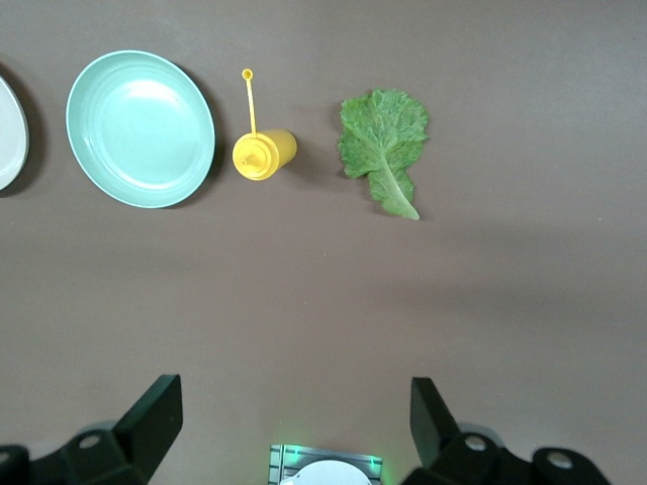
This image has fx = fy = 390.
Q: From the camera, how far is pixel <336, 360> (millimetres)?
A: 620 millimeters from the camera.
Q: Determine the distance from pixel <336, 360> to pixel <463, 246>. Give it in millimetres.
A: Close to 263 millimeters.
Q: Need depth of the leaf at <384, 147> from the camera. Give it in millimetres.
A: 495 millimeters from the camera.
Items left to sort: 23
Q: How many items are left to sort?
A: There are 23 items left to sort.
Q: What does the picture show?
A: A robot's gripper jaws are at the bottom edge, above a grey-brown surface holding a turquoise plate, part of a white round item, a yellow squeeze bottle and a green lettuce leaf.
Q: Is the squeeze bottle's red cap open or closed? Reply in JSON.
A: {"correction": "The squeeze bottle's cap is yellow, not red", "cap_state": "open"}
Q: How far from the camera would you say pixel <285, 172> is (millimetres)?
A: Maybe 536 millimeters.
